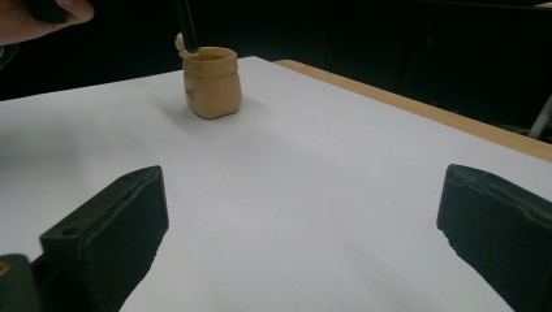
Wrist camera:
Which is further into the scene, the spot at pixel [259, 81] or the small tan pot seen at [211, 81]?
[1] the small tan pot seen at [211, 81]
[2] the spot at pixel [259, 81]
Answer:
[2] the spot at pixel [259, 81]
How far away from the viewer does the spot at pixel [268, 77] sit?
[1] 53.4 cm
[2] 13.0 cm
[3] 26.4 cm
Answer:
[1] 53.4 cm
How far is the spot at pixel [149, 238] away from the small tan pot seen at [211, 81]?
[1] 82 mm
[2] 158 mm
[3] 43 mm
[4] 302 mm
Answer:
[4] 302 mm
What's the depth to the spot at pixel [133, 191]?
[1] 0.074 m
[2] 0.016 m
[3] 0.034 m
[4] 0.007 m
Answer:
[1] 0.074 m
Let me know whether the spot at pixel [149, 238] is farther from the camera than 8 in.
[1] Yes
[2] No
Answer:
[2] No
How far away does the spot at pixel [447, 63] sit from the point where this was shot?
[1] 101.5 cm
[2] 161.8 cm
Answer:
[2] 161.8 cm
